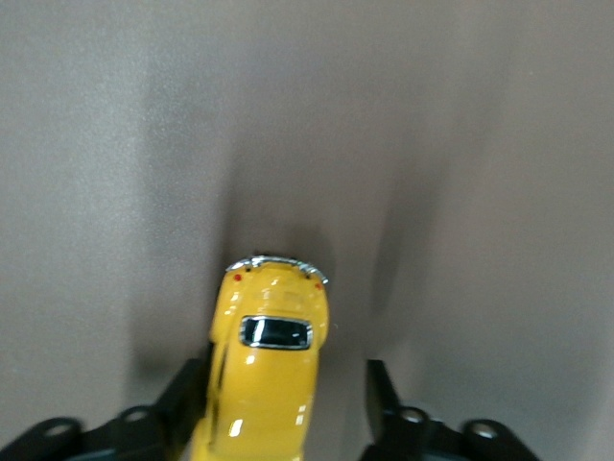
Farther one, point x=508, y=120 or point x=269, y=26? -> Point x=508, y=120.
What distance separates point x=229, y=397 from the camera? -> 12.8 centimetres.
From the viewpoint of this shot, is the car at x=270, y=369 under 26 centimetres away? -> Yes.
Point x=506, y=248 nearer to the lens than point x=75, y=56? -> No.
